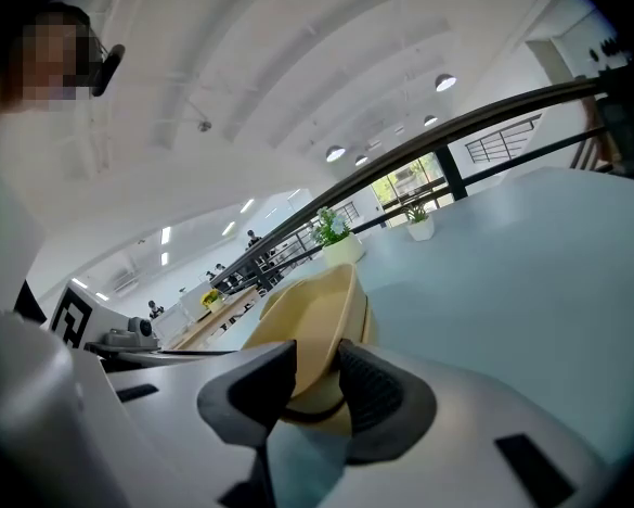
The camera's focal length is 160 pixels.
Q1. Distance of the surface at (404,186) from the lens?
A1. 567.0 cm.

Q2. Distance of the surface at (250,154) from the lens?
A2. 351.6 cm.

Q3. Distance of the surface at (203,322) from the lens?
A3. 96.2 cm.

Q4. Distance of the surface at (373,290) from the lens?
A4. 27.9 cm.

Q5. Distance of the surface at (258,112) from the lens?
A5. 267.4 cm.

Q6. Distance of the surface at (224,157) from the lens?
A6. 296.7 cm.

